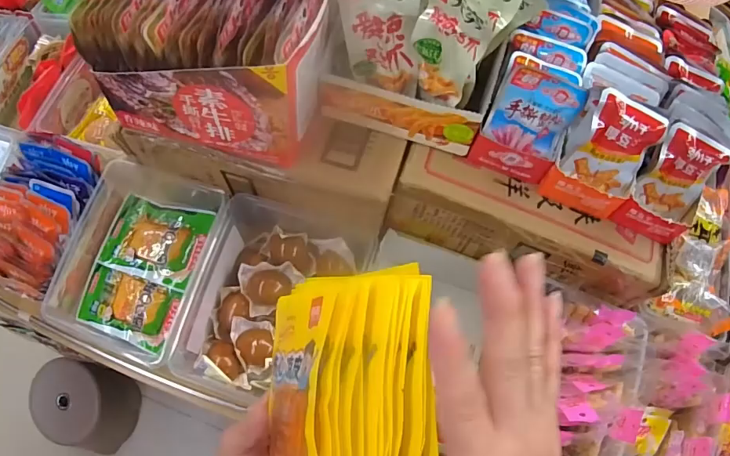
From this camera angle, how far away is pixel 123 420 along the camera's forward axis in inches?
43.66

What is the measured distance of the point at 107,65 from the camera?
0.339 m

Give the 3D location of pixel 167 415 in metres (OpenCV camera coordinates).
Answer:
(-0.510, 0.476, 1.101)

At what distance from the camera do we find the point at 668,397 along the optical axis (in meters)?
0.454

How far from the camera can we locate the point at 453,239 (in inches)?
19.24

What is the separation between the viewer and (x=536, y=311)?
21.6cm

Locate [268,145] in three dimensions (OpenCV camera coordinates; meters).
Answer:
(-0.079, -0.069, 0.393)

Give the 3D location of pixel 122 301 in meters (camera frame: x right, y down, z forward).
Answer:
(-0.273, 0.077, 0.490)

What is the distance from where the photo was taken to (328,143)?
431 millimetres

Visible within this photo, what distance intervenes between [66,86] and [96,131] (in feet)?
0.271

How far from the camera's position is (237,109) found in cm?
35.0

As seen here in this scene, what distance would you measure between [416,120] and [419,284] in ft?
0.590

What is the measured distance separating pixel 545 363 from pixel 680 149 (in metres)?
0.261

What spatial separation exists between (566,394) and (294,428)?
31.2cm

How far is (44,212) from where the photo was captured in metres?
0.434

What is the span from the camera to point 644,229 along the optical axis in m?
0.414

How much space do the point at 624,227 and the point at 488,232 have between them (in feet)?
0.459

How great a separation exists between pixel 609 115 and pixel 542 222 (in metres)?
0.123

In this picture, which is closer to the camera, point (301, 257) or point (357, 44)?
point (357, 44)
